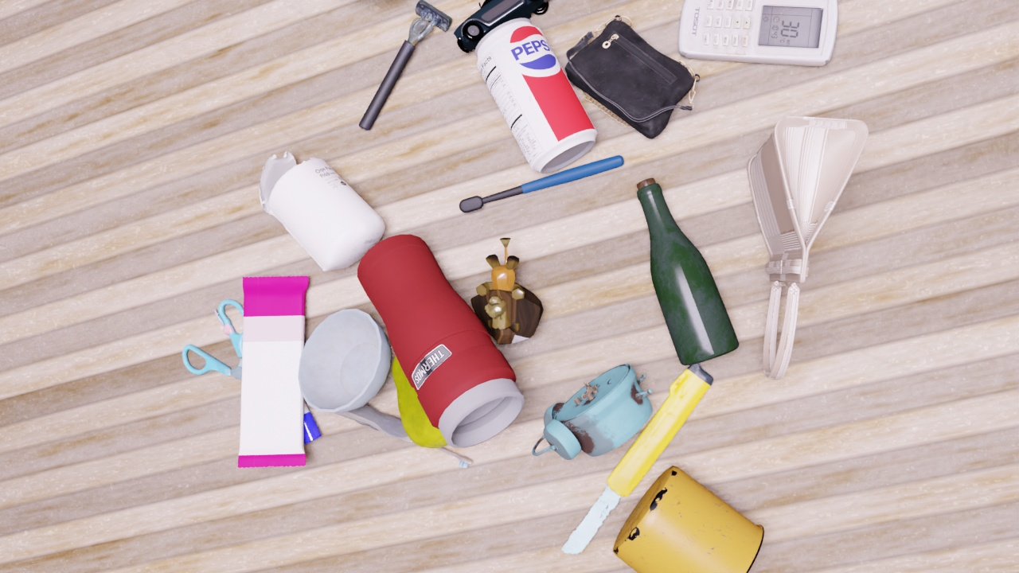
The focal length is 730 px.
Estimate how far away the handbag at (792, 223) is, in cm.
59.7
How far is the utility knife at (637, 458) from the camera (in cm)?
69.5
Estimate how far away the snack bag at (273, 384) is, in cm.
75.5
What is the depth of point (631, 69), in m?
0.656
